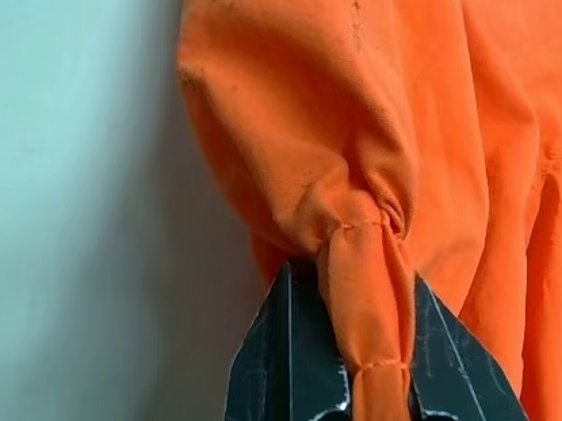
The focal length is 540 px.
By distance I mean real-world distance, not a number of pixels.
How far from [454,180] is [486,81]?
2.11 inches

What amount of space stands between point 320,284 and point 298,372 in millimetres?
14

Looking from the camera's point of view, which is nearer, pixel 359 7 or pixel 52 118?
pixel 359 7

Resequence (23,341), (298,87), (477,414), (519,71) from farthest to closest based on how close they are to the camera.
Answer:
(519,71) > (23,341) > (298,87) > (477,414)

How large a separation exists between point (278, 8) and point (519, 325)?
110mm

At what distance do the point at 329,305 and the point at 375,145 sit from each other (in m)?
0.026

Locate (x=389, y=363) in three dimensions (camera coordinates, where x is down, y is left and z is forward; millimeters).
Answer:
(18, -13, 61)

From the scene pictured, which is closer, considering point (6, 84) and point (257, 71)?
point (257, 71)

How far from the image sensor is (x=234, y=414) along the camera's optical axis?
60mm

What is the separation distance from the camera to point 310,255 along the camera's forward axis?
0.077m

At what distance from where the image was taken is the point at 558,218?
18.0 cm

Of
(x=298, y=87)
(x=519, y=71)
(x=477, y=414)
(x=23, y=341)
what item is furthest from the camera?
(x=519, y=71)

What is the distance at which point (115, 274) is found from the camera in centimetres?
13.3

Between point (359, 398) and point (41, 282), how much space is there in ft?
0.299

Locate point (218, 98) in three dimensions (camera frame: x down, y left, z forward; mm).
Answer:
(-18, 10, 88)

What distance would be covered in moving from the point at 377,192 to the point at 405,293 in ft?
0.053

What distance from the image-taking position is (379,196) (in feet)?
0.252

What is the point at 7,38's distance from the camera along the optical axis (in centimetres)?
13.6

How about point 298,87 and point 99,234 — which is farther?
point 99,234

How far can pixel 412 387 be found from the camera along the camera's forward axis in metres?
0.060

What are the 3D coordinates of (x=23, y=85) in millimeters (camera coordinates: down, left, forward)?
(-30, 63, 135)

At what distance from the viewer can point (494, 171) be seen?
6.08 inches

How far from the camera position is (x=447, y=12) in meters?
0.140
